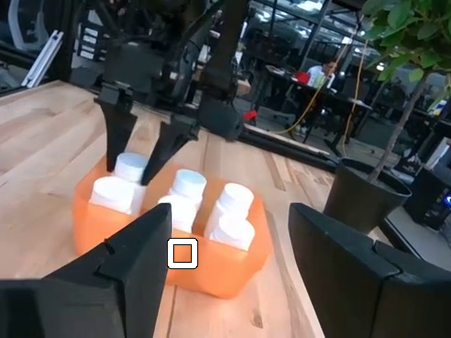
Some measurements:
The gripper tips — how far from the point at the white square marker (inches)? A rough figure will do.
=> About 7 inches.
